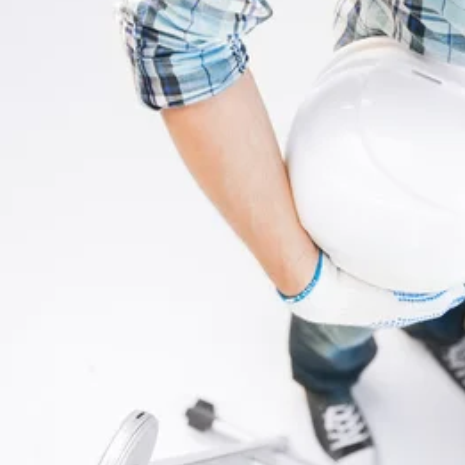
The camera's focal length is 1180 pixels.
From the shirt cuff at (x=186, y=72) to the white hard hat at (x=432, y=173) it is 26.5 centimeters.
From the camera's viewpoint, the closer of the shirt cuff at (x=186, y=72) and the white work glove at (x=366, y=301) is the shirt cuff.
